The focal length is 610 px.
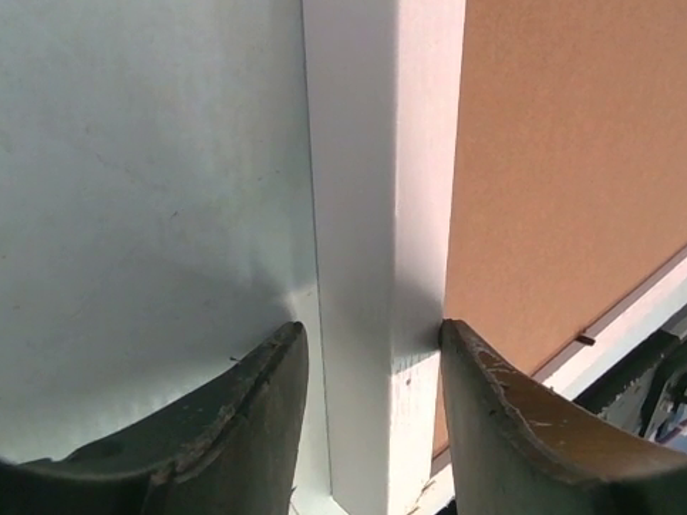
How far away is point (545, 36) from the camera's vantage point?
16.2 cm

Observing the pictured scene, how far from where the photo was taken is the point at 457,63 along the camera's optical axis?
11.7 cm

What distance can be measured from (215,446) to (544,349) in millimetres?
202

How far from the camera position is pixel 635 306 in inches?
11.77

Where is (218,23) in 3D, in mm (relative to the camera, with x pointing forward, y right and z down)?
(106, -21, -40)

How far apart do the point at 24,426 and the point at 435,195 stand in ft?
0.30

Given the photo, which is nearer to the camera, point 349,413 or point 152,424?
point 152,424

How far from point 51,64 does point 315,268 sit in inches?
2.89

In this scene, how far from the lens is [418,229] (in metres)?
0.13

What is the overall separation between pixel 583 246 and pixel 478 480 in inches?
6.70

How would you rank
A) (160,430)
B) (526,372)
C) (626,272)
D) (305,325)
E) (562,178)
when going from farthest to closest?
(626,272) > (526,372) > (562,178) > (305,325) > (160,430)

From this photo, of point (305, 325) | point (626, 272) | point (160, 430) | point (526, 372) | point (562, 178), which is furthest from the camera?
point (626, 272)

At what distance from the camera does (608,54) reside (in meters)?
0.19

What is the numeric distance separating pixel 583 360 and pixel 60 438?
228 mm

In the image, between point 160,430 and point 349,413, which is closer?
point 160,430

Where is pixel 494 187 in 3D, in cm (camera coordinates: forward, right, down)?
(17.5, 4.4, -2.0)

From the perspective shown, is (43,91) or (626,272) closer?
(43,91)

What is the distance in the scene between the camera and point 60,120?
0.10 meters

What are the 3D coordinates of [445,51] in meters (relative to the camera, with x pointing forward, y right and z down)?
(0.113, 0.019, -0.038)

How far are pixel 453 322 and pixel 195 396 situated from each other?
0.217 feet

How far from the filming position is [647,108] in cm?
22.8

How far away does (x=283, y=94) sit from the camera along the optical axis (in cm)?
12.1

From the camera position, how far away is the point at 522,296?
21.7 cm
